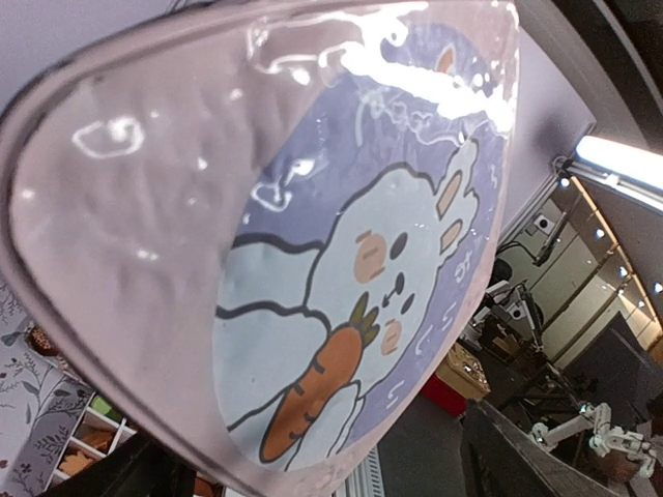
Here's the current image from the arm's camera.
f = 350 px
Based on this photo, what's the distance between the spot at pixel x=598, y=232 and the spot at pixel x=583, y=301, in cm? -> 105.3 cm
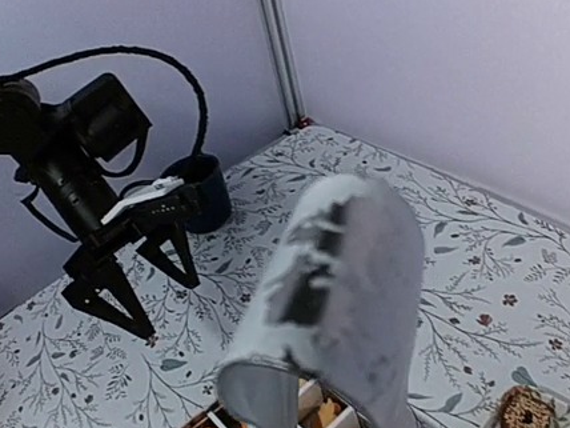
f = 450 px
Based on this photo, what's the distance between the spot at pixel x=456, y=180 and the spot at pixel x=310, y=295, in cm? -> 61.1 cm
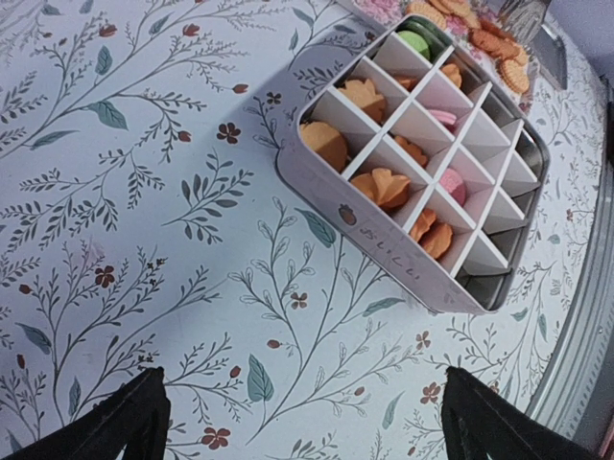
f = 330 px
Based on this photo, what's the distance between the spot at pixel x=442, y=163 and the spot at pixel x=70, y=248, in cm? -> 25.2 cm
